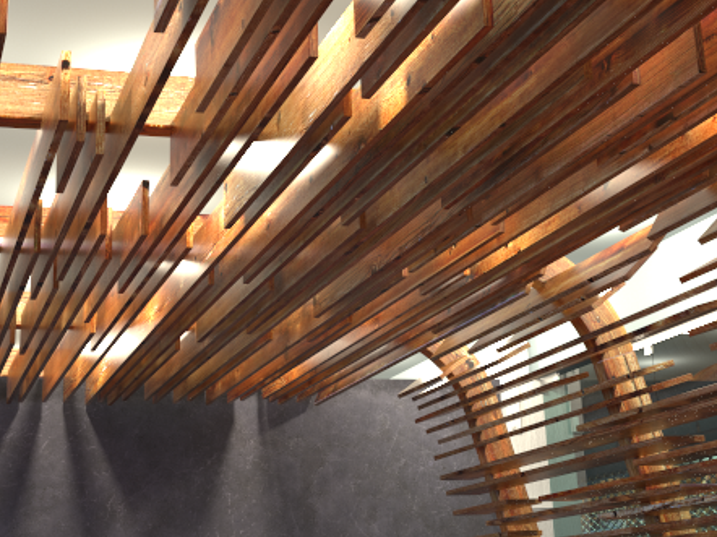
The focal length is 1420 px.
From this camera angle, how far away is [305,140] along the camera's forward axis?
4.18m

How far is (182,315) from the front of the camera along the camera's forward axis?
662 centimetres

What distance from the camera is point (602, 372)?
670 centimetres

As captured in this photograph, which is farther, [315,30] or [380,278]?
[380,278]

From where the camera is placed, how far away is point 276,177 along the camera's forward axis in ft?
15.3

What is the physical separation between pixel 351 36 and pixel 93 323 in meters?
3.56

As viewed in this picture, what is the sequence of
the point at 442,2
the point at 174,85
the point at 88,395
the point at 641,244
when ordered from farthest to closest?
the point at 88,395 > the point at 641,244 > the point at 174,85 > the point at 442,2

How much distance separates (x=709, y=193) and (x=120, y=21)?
2169 mm

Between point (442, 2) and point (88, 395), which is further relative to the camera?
point (88, 395)

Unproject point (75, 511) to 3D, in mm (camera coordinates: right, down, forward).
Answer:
(-1735, 1473, 9062)

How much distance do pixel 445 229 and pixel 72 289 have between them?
166 cm

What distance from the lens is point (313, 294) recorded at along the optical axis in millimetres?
6281

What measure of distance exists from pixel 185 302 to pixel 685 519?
2.35 metres

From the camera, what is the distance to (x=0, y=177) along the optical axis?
6.61 meters

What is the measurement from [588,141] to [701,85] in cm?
55

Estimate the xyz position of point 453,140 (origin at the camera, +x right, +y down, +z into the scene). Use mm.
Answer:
(301, -406, 4484)

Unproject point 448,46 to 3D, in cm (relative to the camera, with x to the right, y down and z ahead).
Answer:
(23, -56, 357)

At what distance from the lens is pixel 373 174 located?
4.58 m

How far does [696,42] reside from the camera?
147 inches

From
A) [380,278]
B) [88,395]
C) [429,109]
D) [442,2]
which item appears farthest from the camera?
[88,395]

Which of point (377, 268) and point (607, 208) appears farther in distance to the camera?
point (377, 268)

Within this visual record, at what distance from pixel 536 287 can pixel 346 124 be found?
2560mm

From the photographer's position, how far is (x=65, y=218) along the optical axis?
4.97 metres
